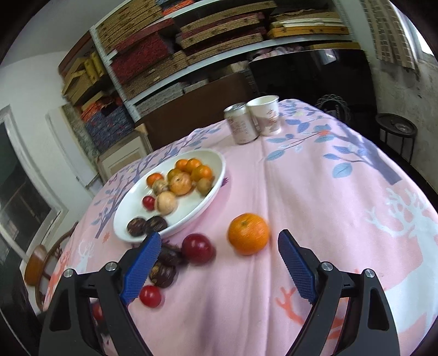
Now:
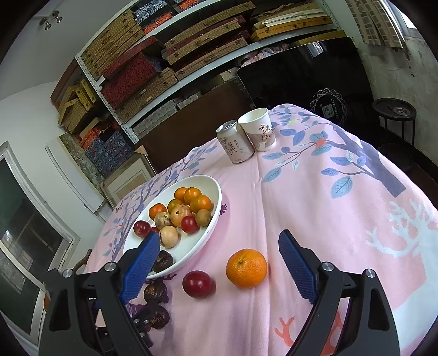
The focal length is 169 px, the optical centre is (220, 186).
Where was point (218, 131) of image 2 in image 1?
[226, 110]
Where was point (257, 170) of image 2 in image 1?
[260, 151]
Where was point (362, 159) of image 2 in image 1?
[362, 151]
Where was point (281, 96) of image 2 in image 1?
[287, 93]
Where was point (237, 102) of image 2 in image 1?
[243, 93]
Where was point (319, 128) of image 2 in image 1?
[323, 121]
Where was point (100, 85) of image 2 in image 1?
[111, 59]
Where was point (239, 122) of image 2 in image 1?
[248, 104]
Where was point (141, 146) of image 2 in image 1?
[142, 125]
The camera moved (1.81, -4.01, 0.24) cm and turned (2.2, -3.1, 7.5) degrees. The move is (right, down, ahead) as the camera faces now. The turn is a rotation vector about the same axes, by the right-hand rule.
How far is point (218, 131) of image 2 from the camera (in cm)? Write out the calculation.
Match in image 1: (226, 110)
Lens distortion: too large to triangulate
Depth by eye ≈ 37.5 cm
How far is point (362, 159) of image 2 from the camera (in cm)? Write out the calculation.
Match in image 1: (362, 151)
Lens distortion: too large to triangulate
Depth by eye ≈ 18.6 cm
